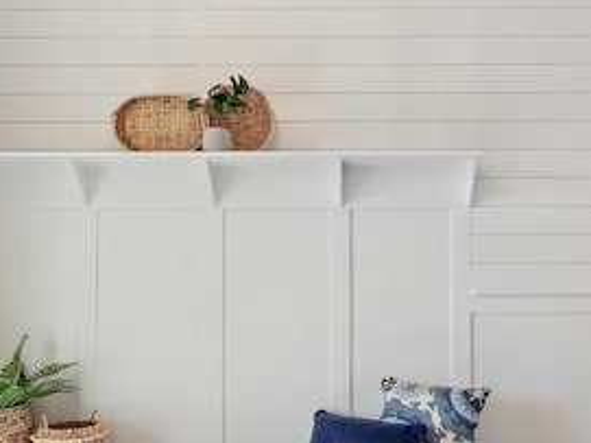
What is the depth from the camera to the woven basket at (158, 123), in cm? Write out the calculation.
Opposite edges: (112, 122), (203, 122)
Physical size parallel to the image plane ≈ 38.0 cm
Size in pixels = 203 − 112 = 91 px
Focal length ≈ 760 px
Depth = focal length × physical size ÷ size in pixels = 760 × 38.0 ÷ 91 = 317.4 cm
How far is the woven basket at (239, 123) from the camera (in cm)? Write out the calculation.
Opposite edges: (209, 124), (264, 93)
Physical size parallel to the image plane ≈ 26.3 cm
Size in pixels = √((264 − 209)² + (124 − 93)²) = 63 px
Depth = focal length × physical size ÷ size in pixels = 760 × 26.3 ÷ 63 = 317.3 cm
